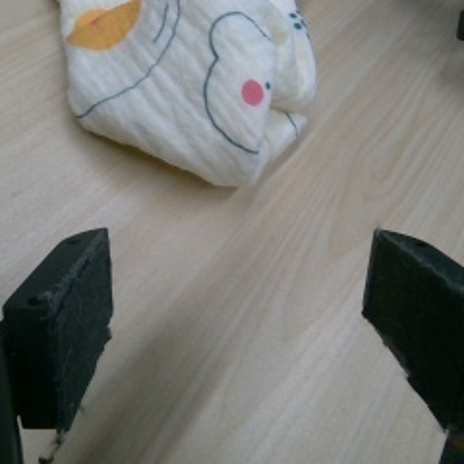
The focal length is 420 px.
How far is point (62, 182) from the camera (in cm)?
14.9
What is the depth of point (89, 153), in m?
0.16
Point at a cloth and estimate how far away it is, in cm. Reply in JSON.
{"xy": [192, 72], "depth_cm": 14.0}
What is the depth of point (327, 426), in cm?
14.0
